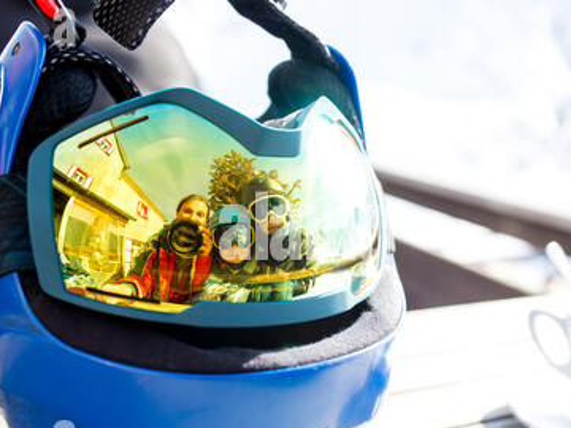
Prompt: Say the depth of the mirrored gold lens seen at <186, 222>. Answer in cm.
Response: 50.6

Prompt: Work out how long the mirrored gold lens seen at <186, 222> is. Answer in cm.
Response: 16.5

